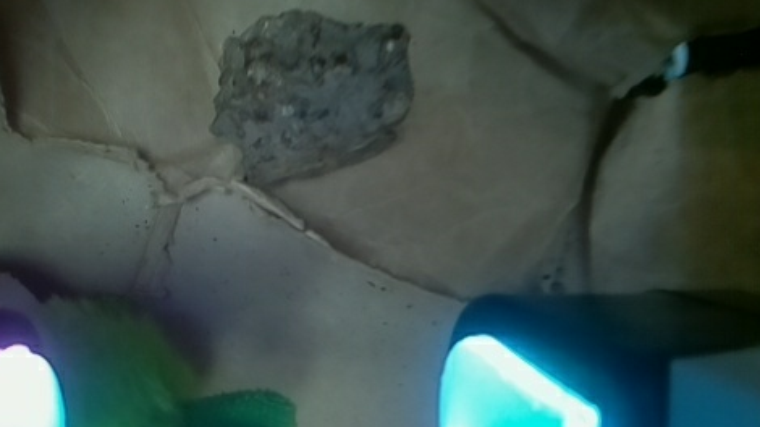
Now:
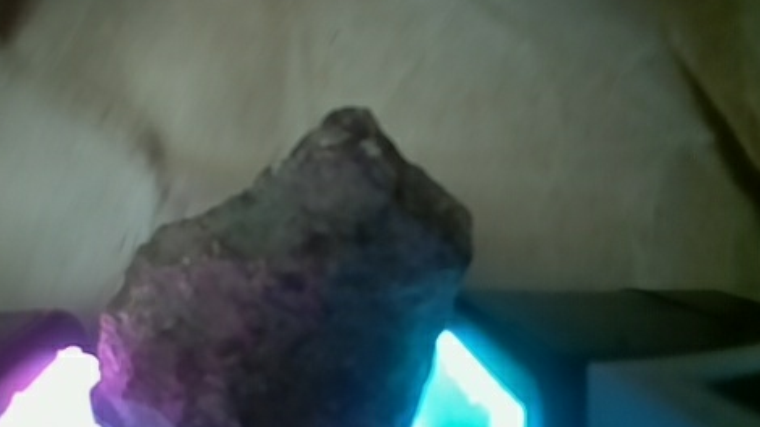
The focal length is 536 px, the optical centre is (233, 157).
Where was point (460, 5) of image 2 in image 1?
out of view
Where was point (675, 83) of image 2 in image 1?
out of view
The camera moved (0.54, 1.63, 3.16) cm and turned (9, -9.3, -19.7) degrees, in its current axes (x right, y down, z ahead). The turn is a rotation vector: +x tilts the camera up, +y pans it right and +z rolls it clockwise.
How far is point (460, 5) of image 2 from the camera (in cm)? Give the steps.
Match in image 1: out of view, so can't triangulate
Depth by eye ≈ 9.2 cm
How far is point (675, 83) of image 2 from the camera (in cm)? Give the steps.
Match in image 1: out of view, so can't triangulate
Depth by eye ≈ 8.2 cm
